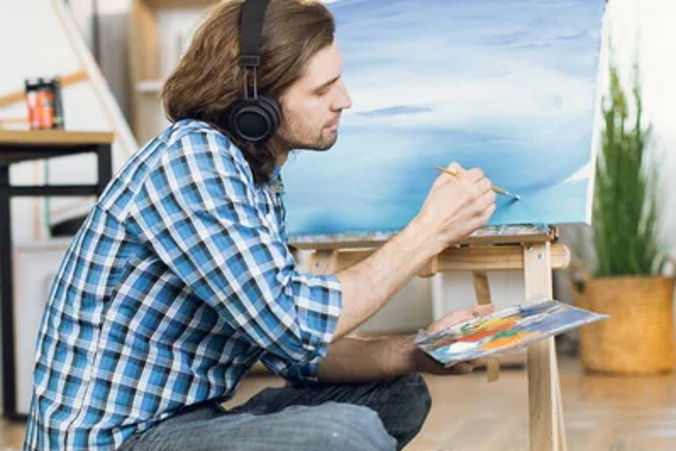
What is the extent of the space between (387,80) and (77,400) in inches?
34.8

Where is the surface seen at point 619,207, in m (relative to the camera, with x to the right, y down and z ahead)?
(0.93, -0.06, 4.22)

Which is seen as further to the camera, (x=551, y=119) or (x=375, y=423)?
(x=551, y=119)

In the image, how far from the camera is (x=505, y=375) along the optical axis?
422 cm

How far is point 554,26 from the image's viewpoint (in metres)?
2.20

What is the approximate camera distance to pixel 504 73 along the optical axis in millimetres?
2191

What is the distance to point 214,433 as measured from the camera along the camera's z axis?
1.64 m

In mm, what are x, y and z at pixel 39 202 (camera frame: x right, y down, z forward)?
(-940, -72, 3945)

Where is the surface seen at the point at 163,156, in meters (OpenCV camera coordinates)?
(-0.23, -0.09, 1.64)

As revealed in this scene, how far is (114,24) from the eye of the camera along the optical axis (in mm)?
4957

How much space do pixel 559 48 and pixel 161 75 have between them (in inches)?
115

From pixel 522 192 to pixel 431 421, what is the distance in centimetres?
126

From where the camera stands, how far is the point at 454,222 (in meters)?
1.78

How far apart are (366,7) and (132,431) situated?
102 centimetres

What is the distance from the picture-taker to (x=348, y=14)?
2391 millimetres

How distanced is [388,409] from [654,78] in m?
2.93

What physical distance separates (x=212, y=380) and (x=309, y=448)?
24 centimetres

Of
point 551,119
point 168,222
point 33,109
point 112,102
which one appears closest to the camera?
point 168,222

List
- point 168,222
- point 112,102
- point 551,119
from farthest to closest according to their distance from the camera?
point 112,102 > point 551,119 > point 168,222

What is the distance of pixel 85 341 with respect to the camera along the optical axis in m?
1.69

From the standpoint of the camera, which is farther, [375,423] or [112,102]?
[112,102]

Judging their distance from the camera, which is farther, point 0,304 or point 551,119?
point 0,304

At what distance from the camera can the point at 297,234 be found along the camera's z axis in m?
2.16
